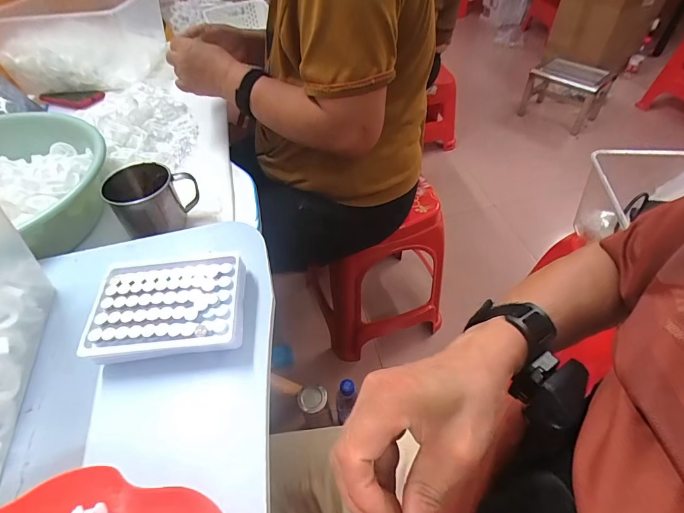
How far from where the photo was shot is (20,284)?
1.161 ft

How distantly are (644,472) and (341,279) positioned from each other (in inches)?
29.58

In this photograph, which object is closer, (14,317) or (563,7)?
(14,317)

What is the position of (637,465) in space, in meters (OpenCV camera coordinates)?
(0.161, 0.114, 0.210)

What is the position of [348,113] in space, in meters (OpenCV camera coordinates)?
(0.009, -0.183, 0.490)

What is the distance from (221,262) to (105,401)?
15.1 cm

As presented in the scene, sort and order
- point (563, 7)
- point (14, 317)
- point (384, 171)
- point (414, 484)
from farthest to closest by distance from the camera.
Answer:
point (563, 7)
point (384, 171)
point (14, 317)
point (414, 484)

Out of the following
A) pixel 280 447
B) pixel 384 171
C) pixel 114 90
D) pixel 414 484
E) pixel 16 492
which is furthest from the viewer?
pixel 114 90

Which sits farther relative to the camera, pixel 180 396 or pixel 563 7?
pixel 563 7

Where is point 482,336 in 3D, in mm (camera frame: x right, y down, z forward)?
(104, 59, 283)

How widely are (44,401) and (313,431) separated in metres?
0.27

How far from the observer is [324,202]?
64.2 centimetres

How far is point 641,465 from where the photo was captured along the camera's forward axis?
0.687 feet

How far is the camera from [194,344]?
1.031 feet

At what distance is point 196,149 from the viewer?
2.036 feet

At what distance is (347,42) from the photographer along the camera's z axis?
0.56 meters

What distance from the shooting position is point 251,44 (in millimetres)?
614

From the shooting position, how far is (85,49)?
2.555 ft

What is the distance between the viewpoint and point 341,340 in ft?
3.39

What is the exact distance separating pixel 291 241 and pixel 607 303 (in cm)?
46.3

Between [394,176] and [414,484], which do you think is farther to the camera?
[394,176]

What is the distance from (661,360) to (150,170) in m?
0.53

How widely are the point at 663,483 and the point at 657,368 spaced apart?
0.06m
